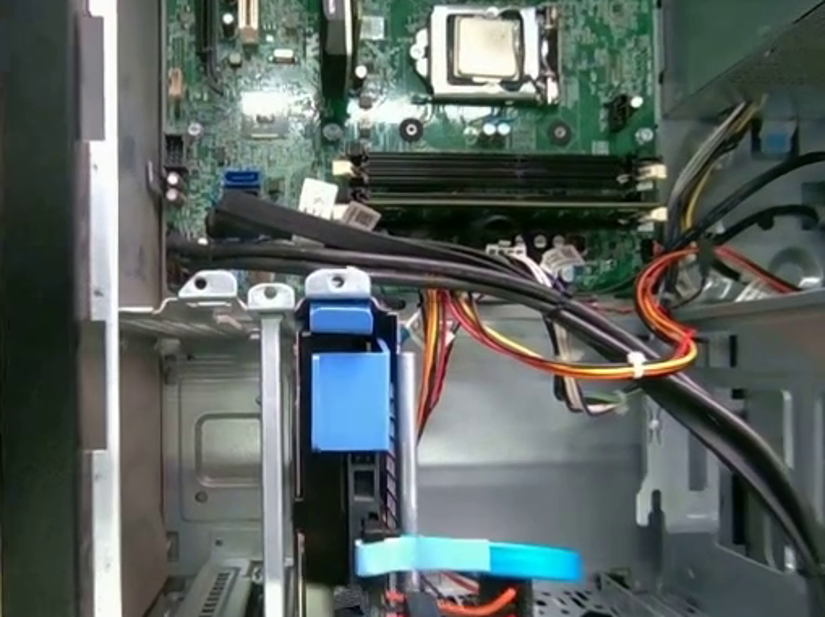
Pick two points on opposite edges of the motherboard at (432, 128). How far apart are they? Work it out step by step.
Actual span: about 24.3 cm
Edge pixels: (166, 128), (655, 128)
Apparent span = 655 - 166 = 489 px
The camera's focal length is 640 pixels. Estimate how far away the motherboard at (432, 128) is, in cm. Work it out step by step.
Depth = focal length * actual span / apparent span = 640 * 24.3 / 489 = 31.8 cm
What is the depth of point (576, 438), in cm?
33.3
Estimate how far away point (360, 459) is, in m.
0.174
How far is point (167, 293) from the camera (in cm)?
30.3
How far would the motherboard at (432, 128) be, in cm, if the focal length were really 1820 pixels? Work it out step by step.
Depth = focal length * actual span / apparent span = 1820 * 24.3 / 489 = 90.4 cm
